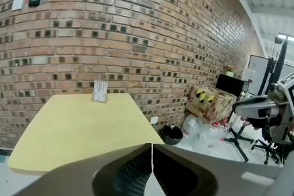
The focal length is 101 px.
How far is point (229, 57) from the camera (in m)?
1.394
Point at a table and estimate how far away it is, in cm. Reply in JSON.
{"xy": [75, 128], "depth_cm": 37.8}
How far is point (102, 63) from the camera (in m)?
0.688
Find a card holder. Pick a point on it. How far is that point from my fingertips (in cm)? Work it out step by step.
Where the fingertips would meet: pixel (157, 143), depth ≈ 11.0 cm
Card holder: pixel (100, 91), depth ≈ 62.4 cm
Forward = object depth − fingertip depth = 62.4 − 11.0 = 51.4 cm
Right of the fingertips ≈ -33.6 cm
Down from the fingertips ≈ -9.0 cm
Straight-line distance = √(forward² + right² + down²) = √(51.4² + (-33.6)² + (-9.0)²) = 62.1 cm
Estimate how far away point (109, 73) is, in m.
0.737
